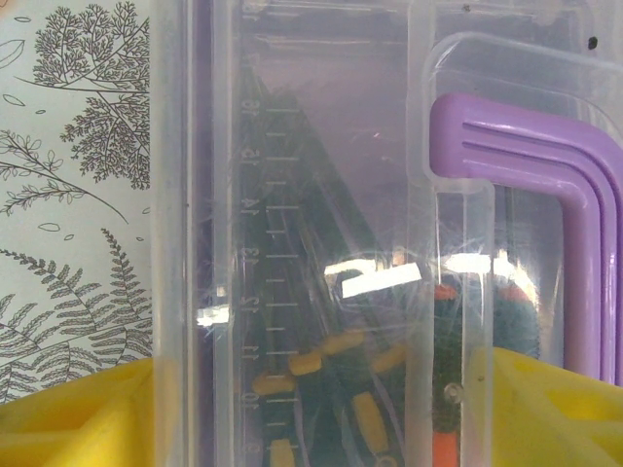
Question: Estimate how far from the lens the surface at <70, 81> is.
1: 8.8 centimetres
2: 17.8 centimetres
Answer: 2

Question: What is the direct line distance between the surface at <70, 81> and the surface at <150, 370>?
1: 28.3 centimetres
2: 15.8 centimetres
3: 50.5 centimetres
4: 90.1 centimetres
Answer: 2

Question: What's the distance from my viewpoint to the surface at <150, 370>?
1: 18.5 centimetres
2: 8.7 centimetres
Answer: 2

Question: Straight-line distance, the surface at <575, 69> to the surface at <546, 33>? Answer in centimetres.
Answer: 1.8 centimetres

Question: If I drew a straight line from the surface at <130, 85> to the surface at <28, 145>, how long would it be?
1: 9.8 centimetres
2: 17.6 centimetres
3: 5.4 centimetres
Answer: 3

Question: please estimate depth for the surface at <130, 85>
1: 18.5 centimetres
2: 56.2 centimetres
3: 10.7 centimetres
4: 32.3 centimetres
Answer: 1

Question: Would the surface at <28, 145> be farther from the viewpoint than the surface at <546, 33>?
1: Yes
2: No
Answer: 1

Question: Could you estimate how far the surface at <575, 69> is from the camera?
1: 9.8 centimetres
2: 14.1 centimetres
Answer: 2

